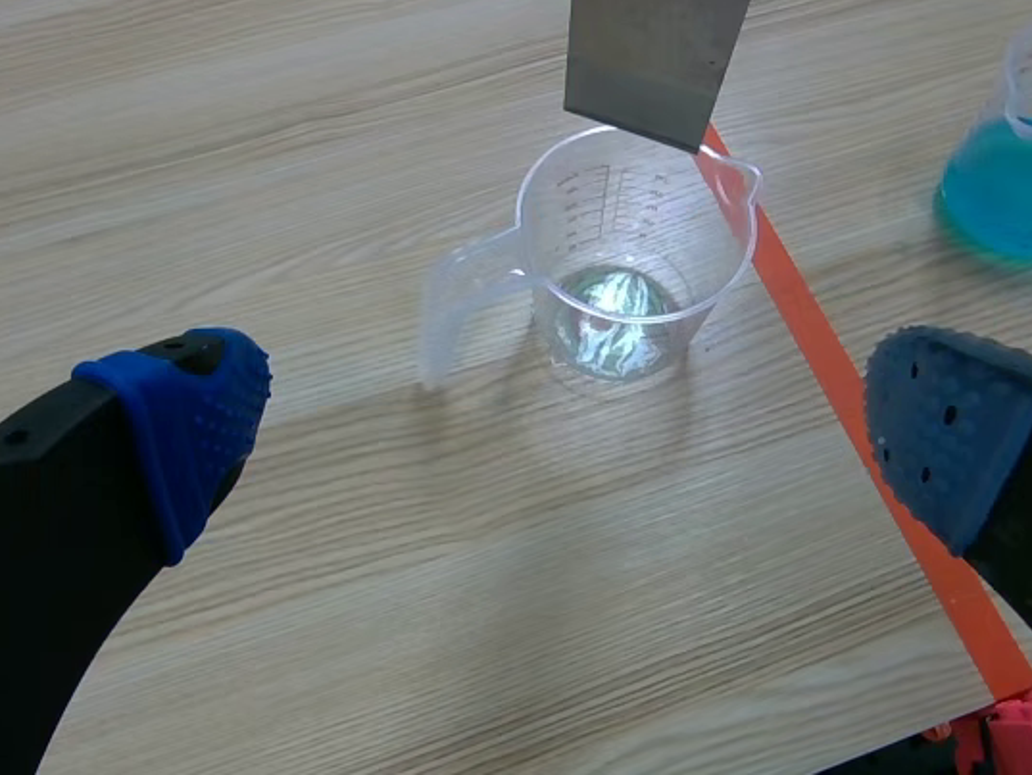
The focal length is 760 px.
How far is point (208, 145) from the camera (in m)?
0.434
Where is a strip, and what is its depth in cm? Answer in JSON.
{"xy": [1007, 674], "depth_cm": 29.4}
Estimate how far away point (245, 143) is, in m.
0.433
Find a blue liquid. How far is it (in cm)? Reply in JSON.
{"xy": [1025, 197], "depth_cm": 34.6}
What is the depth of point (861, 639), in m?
0.301
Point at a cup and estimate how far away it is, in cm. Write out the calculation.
Pixel: (631, 235)
Endpoints: (585, 132), (594, 376)
Size in pixels = sqrt((594 - 585)^2 + (376 - 132)^2) = 244 px
Physical size: about 11.0 cm
Distance from the camera = focal length * physical size / size in pixels = 760 * 11.0 / 244 = 34.3 cm
